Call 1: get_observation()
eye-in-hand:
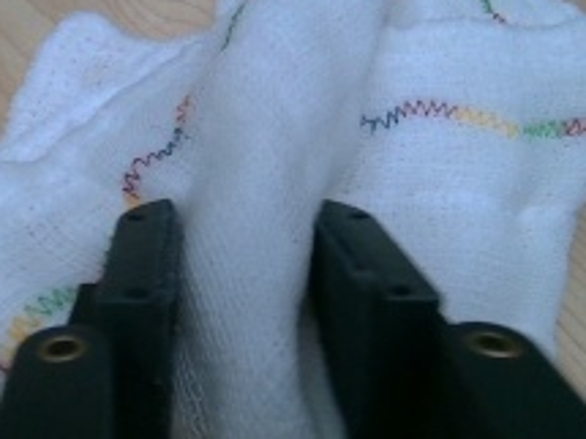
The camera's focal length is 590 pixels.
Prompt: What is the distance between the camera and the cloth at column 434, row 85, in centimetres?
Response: ~13.2 cm.

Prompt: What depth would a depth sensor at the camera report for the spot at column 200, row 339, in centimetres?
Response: ~8.5 cm.

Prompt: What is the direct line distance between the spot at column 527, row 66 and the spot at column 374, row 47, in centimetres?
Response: ~4.0 cm.

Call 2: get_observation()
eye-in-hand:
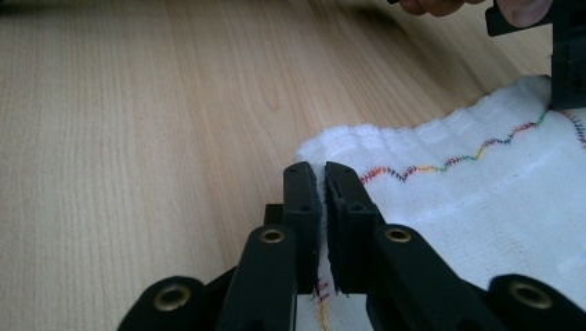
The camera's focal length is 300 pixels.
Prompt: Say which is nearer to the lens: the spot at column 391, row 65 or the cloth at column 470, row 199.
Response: The cloth at column 470, row 199.

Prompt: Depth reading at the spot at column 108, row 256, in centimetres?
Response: ~11.0 cm.

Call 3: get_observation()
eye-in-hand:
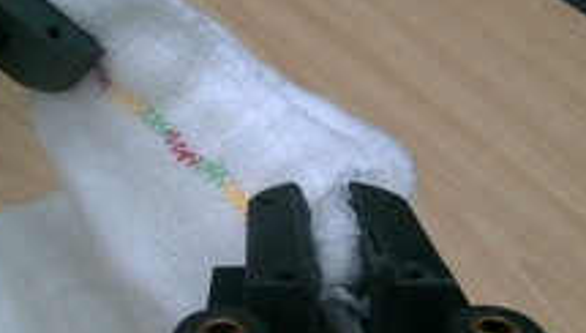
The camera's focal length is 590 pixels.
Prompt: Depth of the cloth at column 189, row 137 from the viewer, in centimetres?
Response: ~12.1 cm.

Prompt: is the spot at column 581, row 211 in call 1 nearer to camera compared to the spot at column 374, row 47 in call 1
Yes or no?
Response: No.

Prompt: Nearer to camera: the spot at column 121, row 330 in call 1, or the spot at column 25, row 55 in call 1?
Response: The spot at column 121, row 330 in call 1.

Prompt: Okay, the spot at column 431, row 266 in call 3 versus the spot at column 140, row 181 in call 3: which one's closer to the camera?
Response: The spot at column 431, row 266 in call 3.

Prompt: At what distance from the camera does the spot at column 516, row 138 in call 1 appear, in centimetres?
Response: ~13.5 cm.

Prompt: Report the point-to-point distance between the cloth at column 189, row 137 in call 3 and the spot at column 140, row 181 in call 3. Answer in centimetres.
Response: ~1.3 cm.

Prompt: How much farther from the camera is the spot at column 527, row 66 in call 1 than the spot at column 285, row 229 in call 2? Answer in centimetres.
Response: 7.5 cm.

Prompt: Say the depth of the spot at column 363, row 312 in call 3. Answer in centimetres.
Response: ~8.8 cm.

